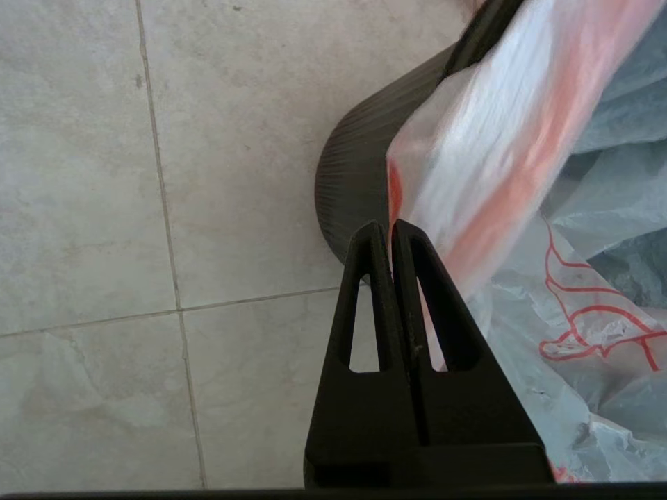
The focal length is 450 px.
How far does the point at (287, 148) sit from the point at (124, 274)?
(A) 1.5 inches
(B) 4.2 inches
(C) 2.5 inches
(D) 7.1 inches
(D)
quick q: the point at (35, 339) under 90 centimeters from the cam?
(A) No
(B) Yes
(B)
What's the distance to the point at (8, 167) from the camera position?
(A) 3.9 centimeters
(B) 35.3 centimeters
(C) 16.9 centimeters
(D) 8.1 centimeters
(B)
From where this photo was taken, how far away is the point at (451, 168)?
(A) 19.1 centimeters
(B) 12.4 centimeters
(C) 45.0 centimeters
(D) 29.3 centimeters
(B)
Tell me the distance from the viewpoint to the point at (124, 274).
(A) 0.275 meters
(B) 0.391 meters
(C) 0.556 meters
(B)
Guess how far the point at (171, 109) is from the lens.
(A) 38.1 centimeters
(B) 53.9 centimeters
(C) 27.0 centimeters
(A)
